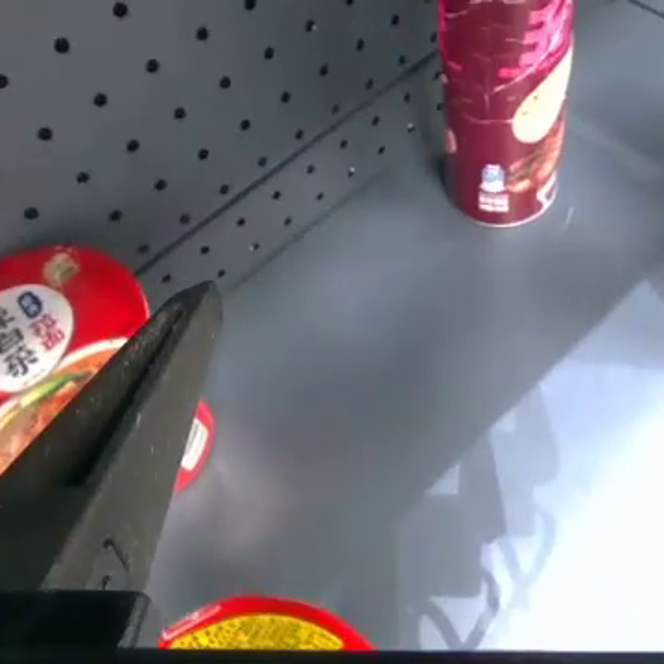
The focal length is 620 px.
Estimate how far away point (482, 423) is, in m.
0.30
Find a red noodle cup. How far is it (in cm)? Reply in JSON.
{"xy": [8, 347], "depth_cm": 23.1}
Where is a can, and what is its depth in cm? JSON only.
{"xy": [504, 35], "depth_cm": 24.6}
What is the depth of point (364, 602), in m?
0.27
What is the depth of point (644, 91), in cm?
40.0
